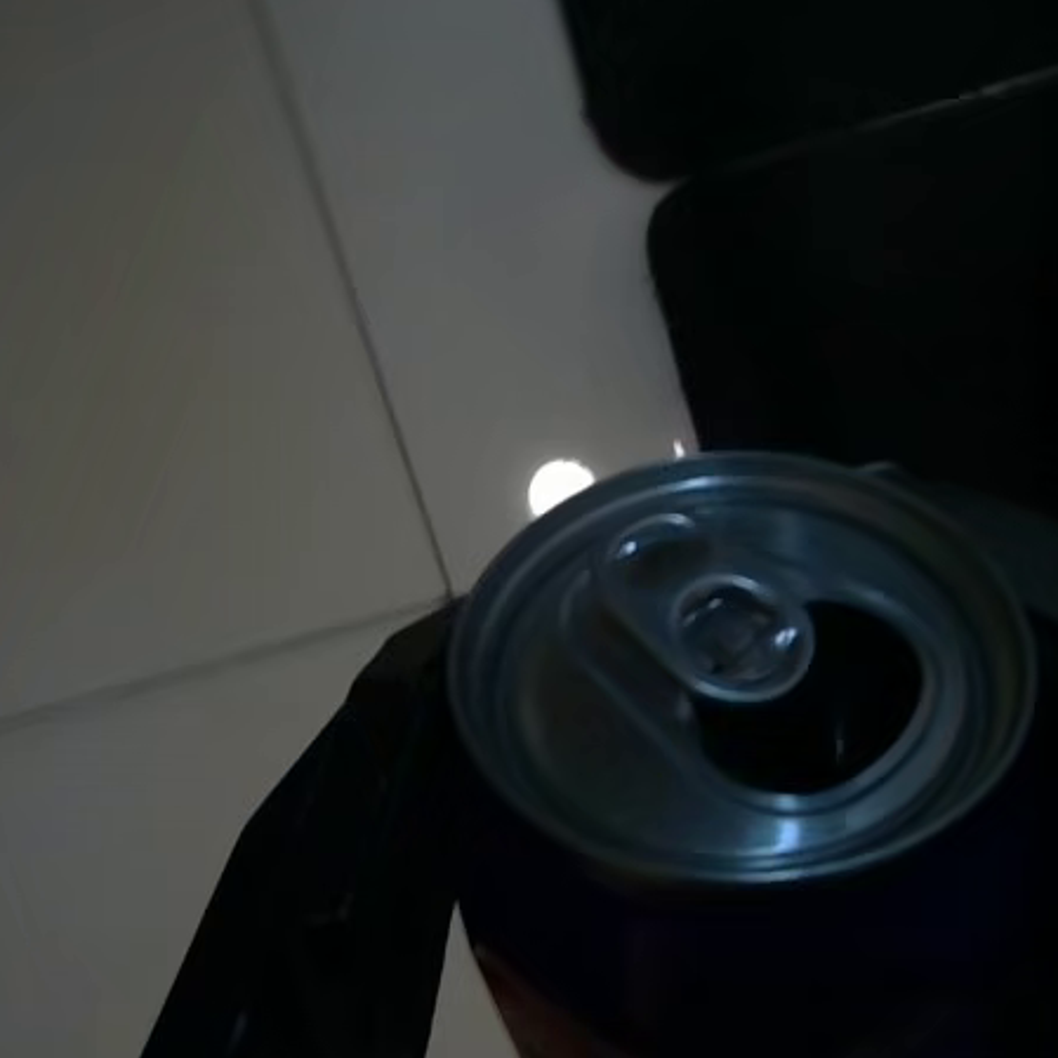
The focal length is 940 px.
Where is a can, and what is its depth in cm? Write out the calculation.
Location: (743, 672)
Endpoints: (477, 768), (1019, 763)
Apparent size = √((1019 - 477)² + (768 - 763)²) = 542 px
Actual size ≈ 4.1 cm
Depth = focal length · actual size / apparent size = 940 · 4.1 / 542 = 7.1 cm
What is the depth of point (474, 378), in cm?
32.3
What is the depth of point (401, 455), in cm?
31.7
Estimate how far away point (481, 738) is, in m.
0.075
